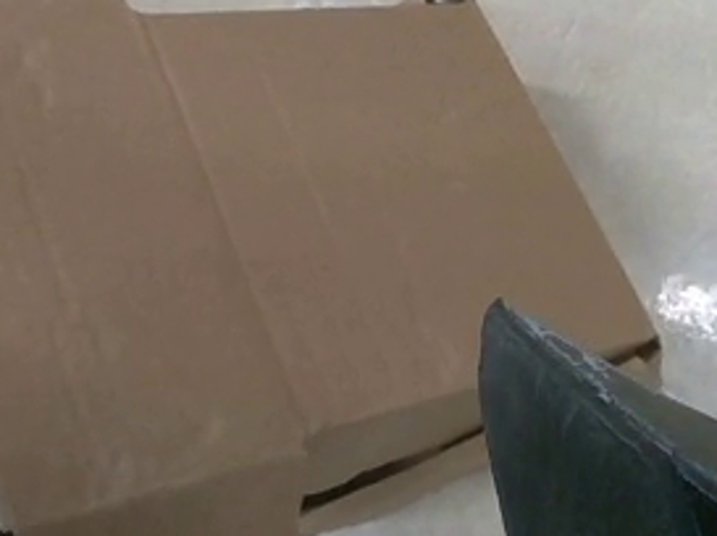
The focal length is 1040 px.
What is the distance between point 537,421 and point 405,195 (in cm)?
12.3

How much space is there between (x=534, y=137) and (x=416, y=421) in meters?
0.090

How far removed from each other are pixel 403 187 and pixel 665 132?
0.114 metres

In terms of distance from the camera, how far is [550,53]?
1.101ft

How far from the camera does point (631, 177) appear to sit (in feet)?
1.052

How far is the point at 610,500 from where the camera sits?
102mm

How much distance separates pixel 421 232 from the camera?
240 millimetres

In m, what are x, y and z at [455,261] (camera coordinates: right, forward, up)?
(0.022, 0.241, 0.002)

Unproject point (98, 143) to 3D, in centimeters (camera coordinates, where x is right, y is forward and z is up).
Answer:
(-4.6, 18.0, 2.2)

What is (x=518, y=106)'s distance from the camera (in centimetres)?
27.9

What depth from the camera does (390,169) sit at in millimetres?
245

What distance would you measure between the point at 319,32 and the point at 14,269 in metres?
0.123

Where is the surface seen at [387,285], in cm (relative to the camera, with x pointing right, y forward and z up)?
(0.6, 22.8, -0.4)

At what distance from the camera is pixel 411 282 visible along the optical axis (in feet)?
0.761

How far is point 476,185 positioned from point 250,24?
6.8cm

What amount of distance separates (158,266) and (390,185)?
8.2cm

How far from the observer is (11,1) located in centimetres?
18.8

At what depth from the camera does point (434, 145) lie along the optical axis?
25.5 centimetres
